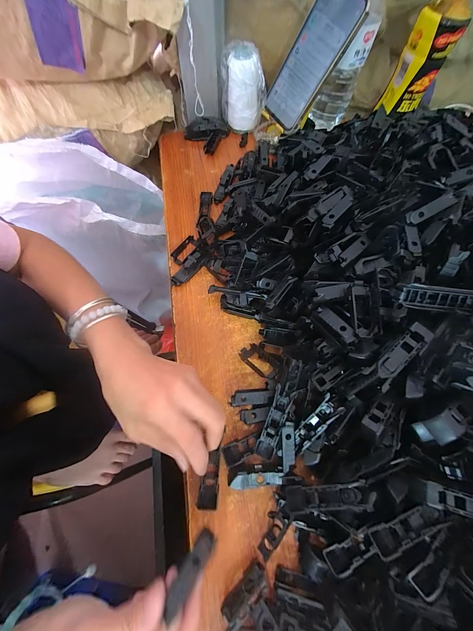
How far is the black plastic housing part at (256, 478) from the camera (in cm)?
23.8
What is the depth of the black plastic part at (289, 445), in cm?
22.9
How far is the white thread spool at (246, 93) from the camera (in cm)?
42.5
